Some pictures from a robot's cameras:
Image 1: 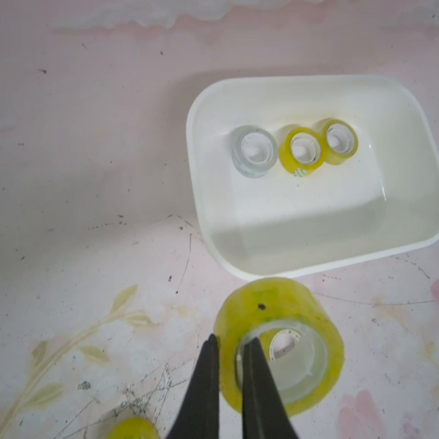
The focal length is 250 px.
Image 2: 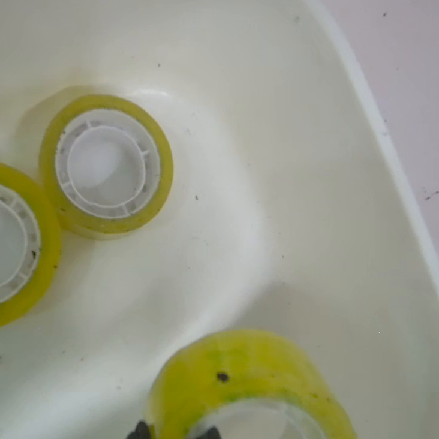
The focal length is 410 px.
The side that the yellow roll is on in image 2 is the left.
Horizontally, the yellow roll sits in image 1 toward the right.
